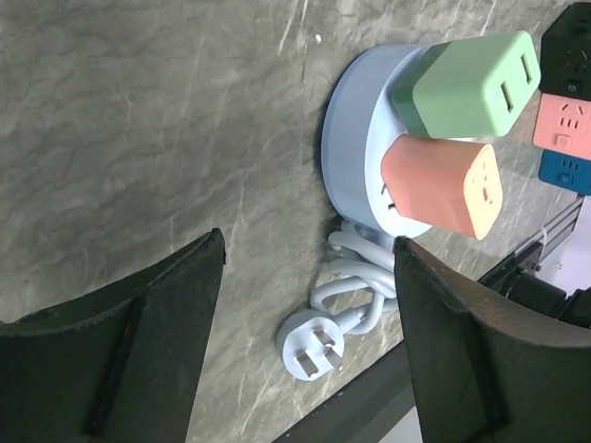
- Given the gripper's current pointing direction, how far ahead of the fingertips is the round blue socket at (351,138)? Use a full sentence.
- Only counting the approach direction, the round blue socket at (351,138) is forward of the fingertip plane by 5.6cm.
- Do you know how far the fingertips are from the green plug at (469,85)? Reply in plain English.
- Straight-line range from the fingertips to the green plug at (469,85): 8.1cm.
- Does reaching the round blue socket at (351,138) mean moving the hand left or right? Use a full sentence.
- Measured against the claw, the round blue socket at (351,138) lies right.
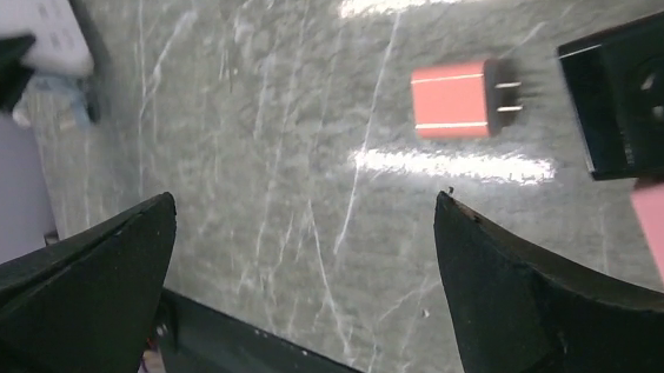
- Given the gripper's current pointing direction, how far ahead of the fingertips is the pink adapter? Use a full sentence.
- Only counting the approach direction, the pink adapter is forward of the fingertip plane by 10.1cm.
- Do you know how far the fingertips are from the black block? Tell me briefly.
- Straight-line range from the fingertips to the black block: 13.0cm.
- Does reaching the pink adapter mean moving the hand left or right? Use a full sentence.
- Measured against the claw, the pink adapter lies right.
